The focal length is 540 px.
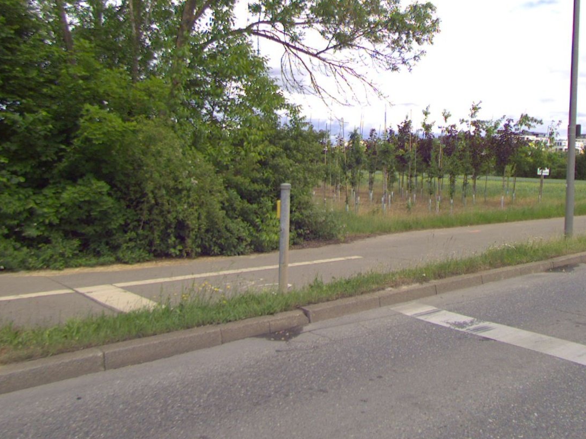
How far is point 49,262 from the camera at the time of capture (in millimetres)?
9158

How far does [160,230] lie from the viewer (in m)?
10.4

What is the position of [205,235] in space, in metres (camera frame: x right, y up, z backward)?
(-1.67, -0.29, -10.50)

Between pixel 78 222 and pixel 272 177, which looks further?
pixel 272 177

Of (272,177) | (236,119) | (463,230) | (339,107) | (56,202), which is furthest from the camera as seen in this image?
(463,230)

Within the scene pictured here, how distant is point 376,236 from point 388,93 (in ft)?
12.4

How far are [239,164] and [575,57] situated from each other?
7.81 m

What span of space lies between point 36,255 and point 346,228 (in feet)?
27.6

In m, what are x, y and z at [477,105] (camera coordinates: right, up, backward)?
(12.03, 7.10, -33.74)

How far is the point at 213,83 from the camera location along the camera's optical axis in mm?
11864

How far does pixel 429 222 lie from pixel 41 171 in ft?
40.2

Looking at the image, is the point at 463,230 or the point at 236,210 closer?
the point at 236,210

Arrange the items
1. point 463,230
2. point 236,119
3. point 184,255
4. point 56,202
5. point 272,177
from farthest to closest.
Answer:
point 463,230
point 236,119
point 272,177
point 184,255
point 56,202

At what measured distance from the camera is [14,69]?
29.4 feet

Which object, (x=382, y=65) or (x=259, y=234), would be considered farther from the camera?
(x=382, y=65)

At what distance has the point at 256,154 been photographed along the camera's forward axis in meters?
11.2

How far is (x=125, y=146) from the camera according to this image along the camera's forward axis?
9.40m

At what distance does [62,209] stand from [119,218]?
1.00 metres

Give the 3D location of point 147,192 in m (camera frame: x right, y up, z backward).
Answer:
(-2.49, 0.46, -9.43)

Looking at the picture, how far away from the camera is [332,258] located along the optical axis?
1038 cm

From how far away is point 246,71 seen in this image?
1223 cm

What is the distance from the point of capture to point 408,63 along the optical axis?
44.5ft

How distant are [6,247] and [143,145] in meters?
2.75
